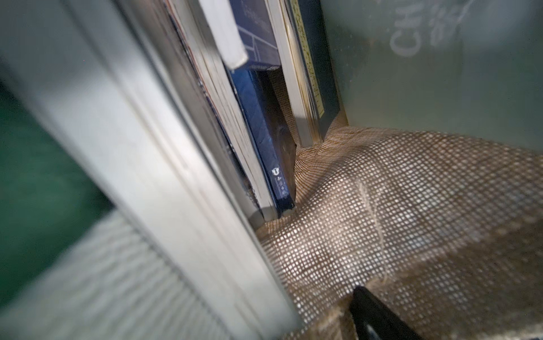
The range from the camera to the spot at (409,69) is 13.2 centimetres.
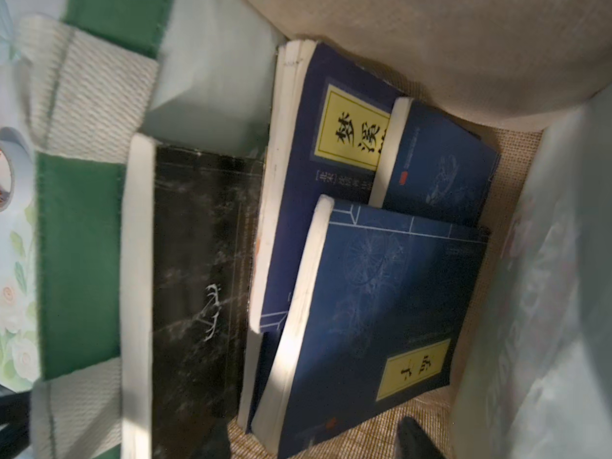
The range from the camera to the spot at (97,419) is 12.8 centimetres.
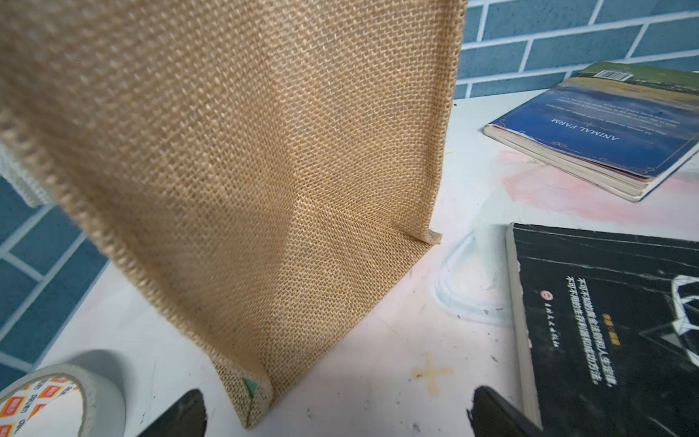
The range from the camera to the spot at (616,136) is 26.2 centimetres.
